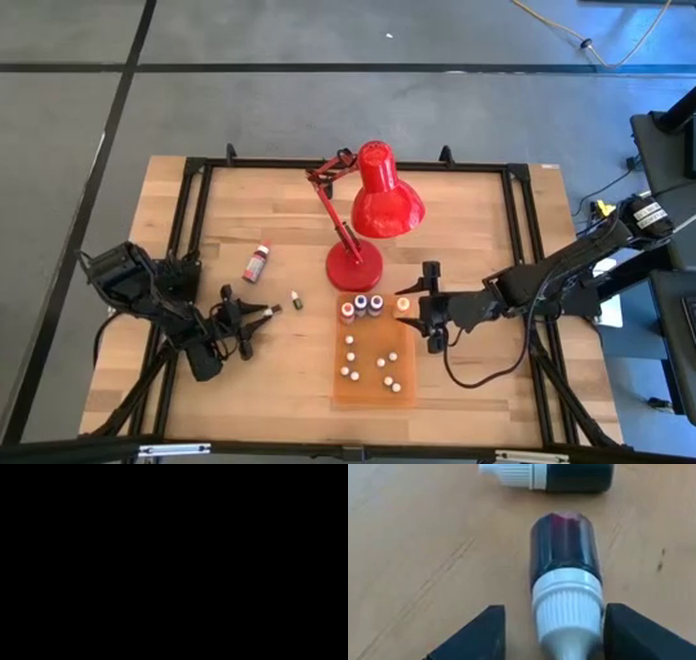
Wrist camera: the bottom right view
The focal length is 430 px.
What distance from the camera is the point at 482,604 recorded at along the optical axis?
0.398ft

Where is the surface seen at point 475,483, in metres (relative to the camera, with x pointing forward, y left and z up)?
(0.172, 0.019, 0.032)

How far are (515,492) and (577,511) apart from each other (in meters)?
0.026

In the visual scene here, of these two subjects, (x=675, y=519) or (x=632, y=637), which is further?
(x=675, y=519)

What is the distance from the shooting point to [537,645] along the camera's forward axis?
111 millimetres

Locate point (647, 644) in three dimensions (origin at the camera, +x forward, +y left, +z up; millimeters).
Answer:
(81, -23, -15)

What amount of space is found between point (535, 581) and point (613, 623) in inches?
0.88

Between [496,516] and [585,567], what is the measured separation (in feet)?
0.188

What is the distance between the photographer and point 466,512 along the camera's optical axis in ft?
0.512

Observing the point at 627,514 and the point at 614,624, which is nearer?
the point at 614,624

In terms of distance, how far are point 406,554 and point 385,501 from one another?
0.034 metres

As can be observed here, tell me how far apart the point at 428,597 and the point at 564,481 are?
0.067 metres

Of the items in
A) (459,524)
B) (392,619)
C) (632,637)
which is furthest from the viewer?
(459,524)

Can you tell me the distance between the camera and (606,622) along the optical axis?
4.02 inches

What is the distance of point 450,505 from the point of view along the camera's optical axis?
0.160 metres

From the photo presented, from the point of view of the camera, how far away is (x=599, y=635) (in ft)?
0.322

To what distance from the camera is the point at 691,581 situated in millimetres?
131

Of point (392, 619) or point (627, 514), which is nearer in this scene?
point (392, 619)

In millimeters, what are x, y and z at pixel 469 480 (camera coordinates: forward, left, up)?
(174, 22, 33)

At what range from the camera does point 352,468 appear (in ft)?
0.590

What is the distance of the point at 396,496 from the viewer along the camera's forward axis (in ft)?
0.538

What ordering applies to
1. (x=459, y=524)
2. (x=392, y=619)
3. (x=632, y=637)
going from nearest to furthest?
(x=632, y=637), (x=392, y=619), (x=459, y=524)
